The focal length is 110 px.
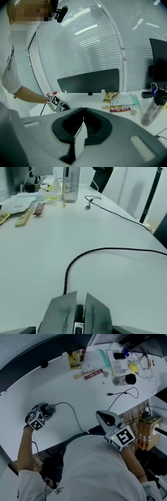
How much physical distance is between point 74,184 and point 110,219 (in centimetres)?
23.9

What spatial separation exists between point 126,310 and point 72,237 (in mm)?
180

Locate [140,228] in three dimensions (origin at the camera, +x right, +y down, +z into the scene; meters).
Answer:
(0.196, -0.083, 0.370)

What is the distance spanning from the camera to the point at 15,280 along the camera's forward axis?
13.6cm

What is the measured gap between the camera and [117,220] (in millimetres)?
392

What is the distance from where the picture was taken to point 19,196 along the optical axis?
1.509 feet

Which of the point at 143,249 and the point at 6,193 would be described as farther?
the point at 6,193

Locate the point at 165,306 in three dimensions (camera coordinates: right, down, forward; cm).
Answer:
(13.0, 8.1, 13.6)

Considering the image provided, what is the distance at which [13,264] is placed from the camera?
15.9 centimetres

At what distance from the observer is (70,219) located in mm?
332

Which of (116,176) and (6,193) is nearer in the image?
(6,193)

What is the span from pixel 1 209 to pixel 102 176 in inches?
38.75

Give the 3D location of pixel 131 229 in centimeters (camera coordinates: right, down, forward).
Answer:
(15.1, -6.9, 34.2)

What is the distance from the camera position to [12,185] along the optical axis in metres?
0.596

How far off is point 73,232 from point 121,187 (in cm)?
173.3

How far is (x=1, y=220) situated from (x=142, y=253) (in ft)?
1.251

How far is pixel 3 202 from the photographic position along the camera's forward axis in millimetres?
493

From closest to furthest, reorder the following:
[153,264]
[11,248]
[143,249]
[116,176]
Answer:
[11,248] → [153,264] → [143,249] → [116,176]

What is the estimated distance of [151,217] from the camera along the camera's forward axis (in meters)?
1.642

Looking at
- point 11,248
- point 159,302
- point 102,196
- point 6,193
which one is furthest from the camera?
point 102,196

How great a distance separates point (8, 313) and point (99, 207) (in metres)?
0.501

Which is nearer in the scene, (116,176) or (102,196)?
(102,196)

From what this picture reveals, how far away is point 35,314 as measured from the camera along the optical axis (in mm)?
104
